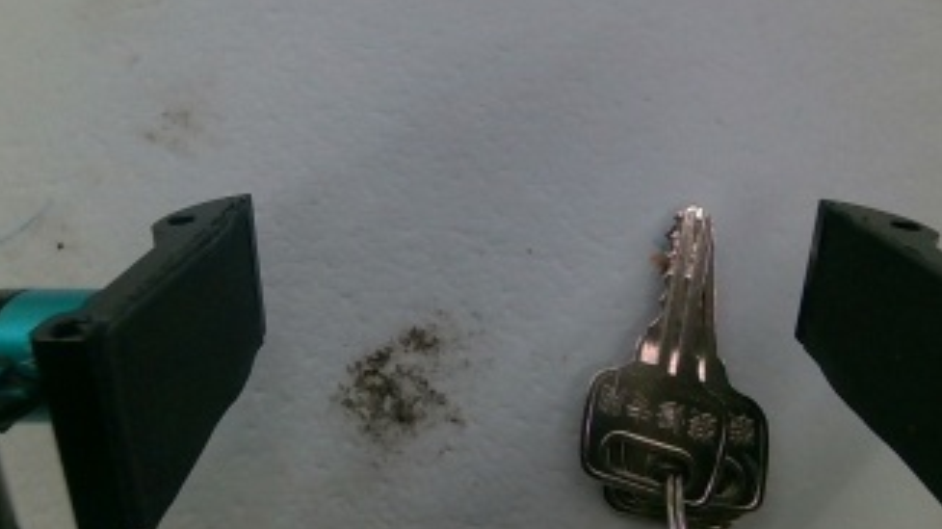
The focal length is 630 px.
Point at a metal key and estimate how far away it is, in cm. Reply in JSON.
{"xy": [654, 414], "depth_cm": 10.8}
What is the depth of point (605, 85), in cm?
13.5
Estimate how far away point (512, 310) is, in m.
0.122
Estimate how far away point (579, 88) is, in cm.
13.5
